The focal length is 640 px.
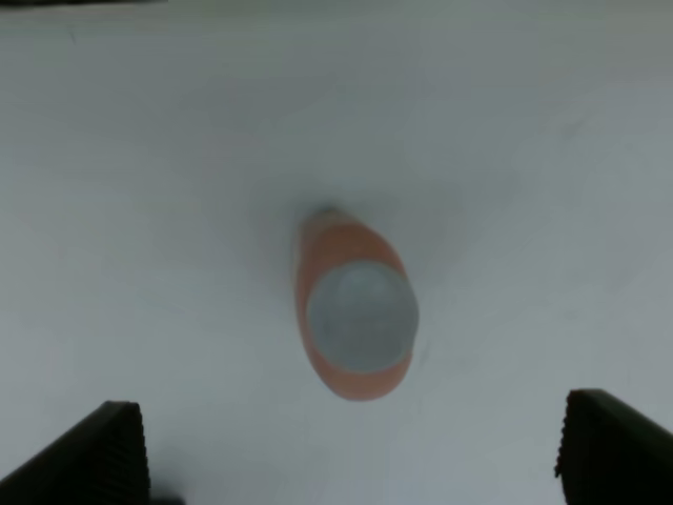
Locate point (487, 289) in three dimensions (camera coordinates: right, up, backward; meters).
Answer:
(0.059, -0.013, -0.259)

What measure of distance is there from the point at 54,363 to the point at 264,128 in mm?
122

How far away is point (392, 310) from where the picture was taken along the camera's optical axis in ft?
0.530

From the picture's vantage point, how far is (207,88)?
24.1 cm

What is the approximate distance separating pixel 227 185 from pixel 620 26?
0.164 meters

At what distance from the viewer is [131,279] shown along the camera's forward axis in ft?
0.812

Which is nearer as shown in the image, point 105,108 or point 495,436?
point 105,108

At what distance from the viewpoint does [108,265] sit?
0.246 m

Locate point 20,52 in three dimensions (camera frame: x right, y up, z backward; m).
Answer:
(-0.117, 0.074, -0.234)

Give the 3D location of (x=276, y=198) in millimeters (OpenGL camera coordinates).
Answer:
(-25, 23, -248)

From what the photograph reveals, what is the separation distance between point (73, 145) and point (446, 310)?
0.515 feet

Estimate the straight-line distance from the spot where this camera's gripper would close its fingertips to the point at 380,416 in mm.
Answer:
143

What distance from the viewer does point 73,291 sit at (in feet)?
0.808

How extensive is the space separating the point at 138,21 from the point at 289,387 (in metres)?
0.150

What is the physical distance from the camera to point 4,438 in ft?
0.823

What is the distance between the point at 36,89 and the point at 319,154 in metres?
0.106

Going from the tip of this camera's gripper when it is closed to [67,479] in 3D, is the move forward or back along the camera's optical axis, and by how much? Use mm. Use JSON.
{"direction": "back", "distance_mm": 34}

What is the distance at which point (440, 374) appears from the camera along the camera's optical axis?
0.261 meters

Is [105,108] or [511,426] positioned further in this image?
[511,426]

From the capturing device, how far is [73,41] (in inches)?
9.26

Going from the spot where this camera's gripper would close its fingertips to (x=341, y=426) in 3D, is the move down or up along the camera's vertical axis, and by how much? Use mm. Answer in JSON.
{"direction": "down", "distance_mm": 39}

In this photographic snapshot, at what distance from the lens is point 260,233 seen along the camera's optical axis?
0.249 meters

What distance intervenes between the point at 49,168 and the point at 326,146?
0.104 metres

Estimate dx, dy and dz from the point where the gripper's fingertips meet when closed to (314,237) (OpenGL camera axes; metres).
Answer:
(-0.012, 0.037, -0.089)
